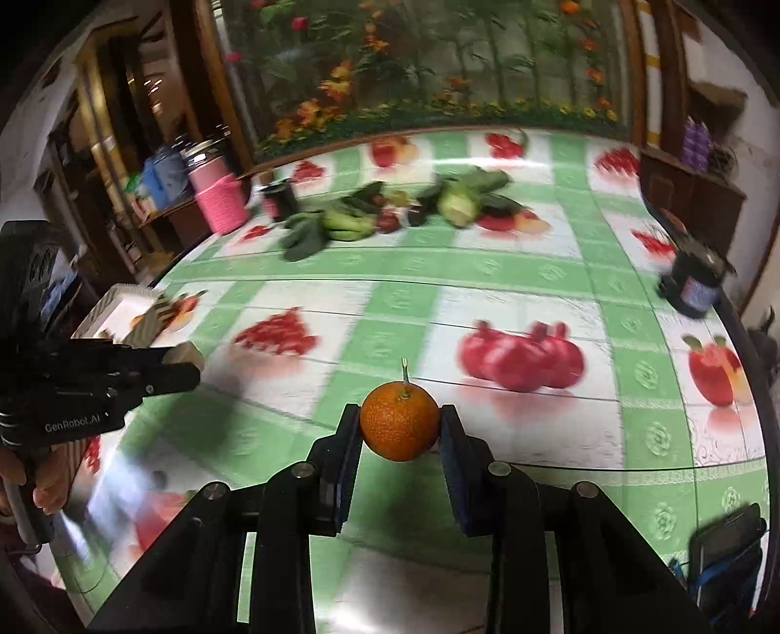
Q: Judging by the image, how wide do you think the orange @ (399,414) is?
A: I'd estimate 2.8cm.
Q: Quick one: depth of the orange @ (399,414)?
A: 10.0cm from the camera.
